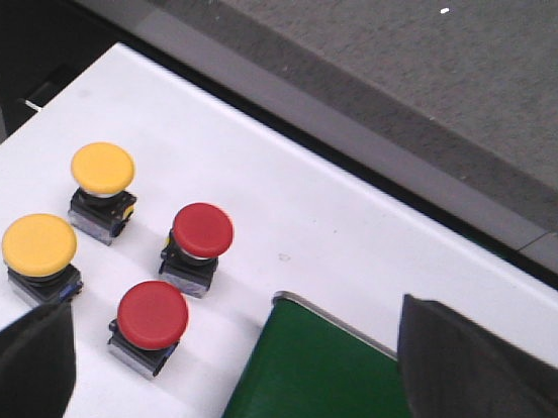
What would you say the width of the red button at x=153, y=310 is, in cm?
About 3.7 centimeters
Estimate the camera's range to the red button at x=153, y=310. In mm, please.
About 267 millimeters
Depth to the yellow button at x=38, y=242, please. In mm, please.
About 271 millimeters
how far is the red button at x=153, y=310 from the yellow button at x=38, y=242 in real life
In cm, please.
About 7.2 centimeters
